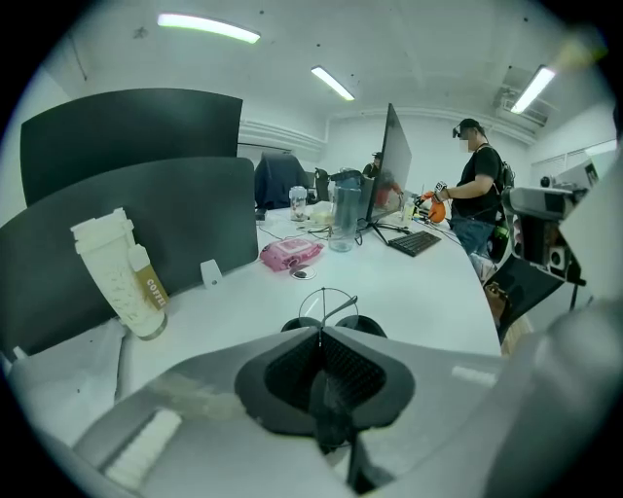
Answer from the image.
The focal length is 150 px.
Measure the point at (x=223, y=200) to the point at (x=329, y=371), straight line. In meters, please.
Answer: It's about 0.31 m.
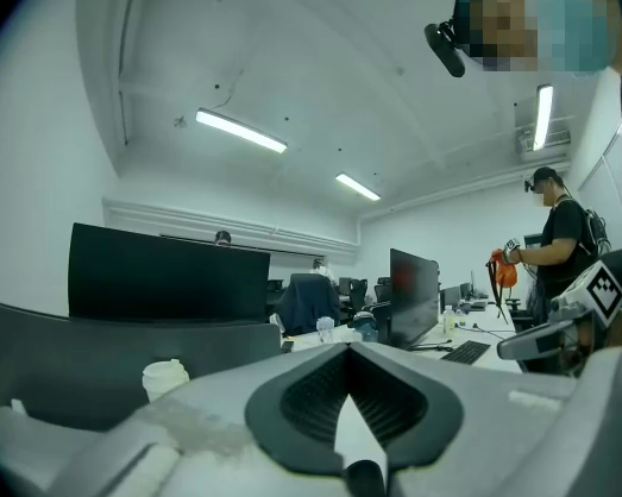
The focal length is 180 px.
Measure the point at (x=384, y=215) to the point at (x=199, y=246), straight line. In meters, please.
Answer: It's about 4.15 m.
